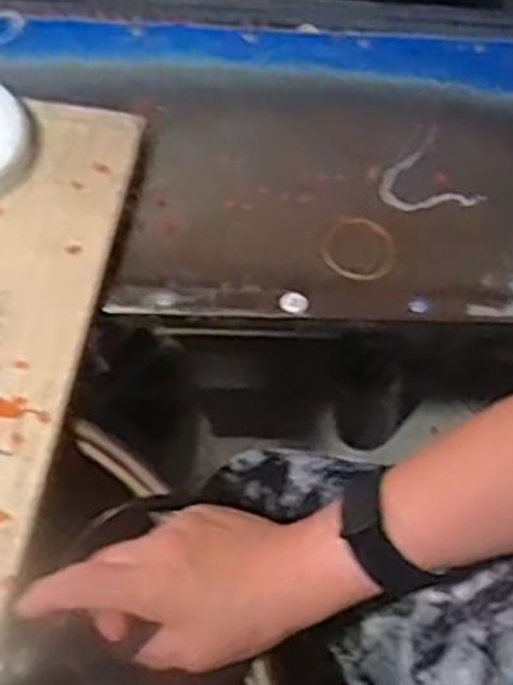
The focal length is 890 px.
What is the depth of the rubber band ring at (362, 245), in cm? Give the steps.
Opposite edges: (319, 249), (395, 249)
Physical span ≈ 5.0 cm
Apparent span = 395 - 319 = 76 px
Distance = focal length · physical span / apparent span = 890 · 5.0 / 76 = 58.6 cm
